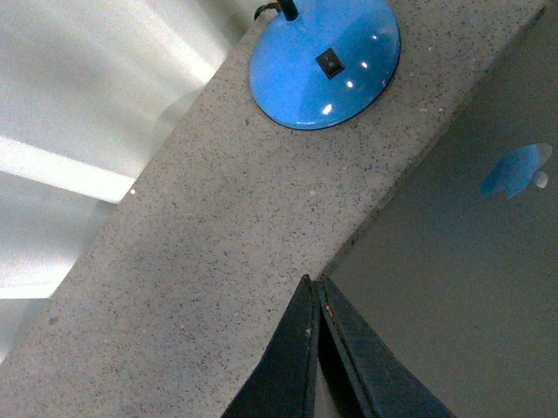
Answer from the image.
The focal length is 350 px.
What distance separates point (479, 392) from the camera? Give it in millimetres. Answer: ~210 mm
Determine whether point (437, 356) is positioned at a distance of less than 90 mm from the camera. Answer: no
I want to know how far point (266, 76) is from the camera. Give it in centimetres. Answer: ~32.2 cm
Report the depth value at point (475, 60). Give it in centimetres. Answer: ~26.4 cm
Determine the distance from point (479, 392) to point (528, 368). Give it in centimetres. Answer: ~3.1 cm
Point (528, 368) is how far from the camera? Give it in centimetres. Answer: ~20.3 cm
